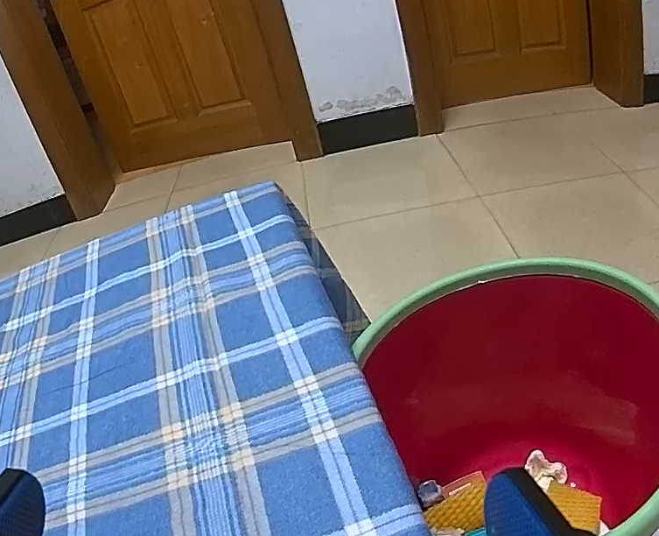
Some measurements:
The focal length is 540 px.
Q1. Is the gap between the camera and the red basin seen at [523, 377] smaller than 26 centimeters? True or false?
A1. False

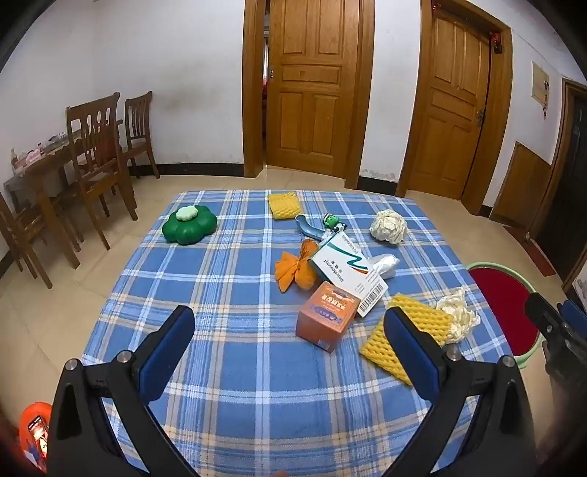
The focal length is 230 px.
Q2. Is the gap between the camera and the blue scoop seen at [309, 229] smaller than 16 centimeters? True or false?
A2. False

